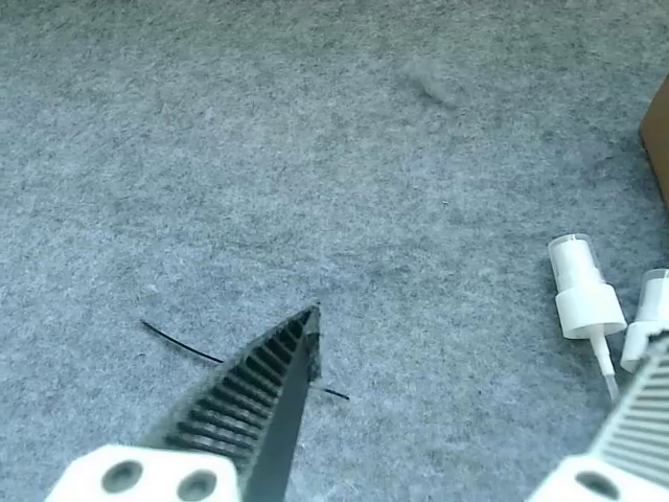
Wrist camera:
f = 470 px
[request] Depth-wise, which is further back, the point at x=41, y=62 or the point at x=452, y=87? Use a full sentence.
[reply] Of the point at x=41, y=62 and the point at x=452, y=87, the one farther from the camera is the point at x=41, y=62.
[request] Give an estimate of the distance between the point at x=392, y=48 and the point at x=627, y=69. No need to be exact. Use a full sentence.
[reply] The vector from the point at x=392, y=48 to the point at x=627, y=69 has a length of 0.13 m.
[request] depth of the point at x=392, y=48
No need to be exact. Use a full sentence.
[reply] The range from the camera to the point at x=392, y=48 is 0.28 m.
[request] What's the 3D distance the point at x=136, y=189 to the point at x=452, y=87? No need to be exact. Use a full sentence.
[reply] A string stretched from the point at x=136, y=189 to the point at x=452, y=87 would measure 0.19 m.
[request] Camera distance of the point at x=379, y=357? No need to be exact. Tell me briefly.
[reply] The scene depth at the point at x=379, y=357 is 0.21 m.
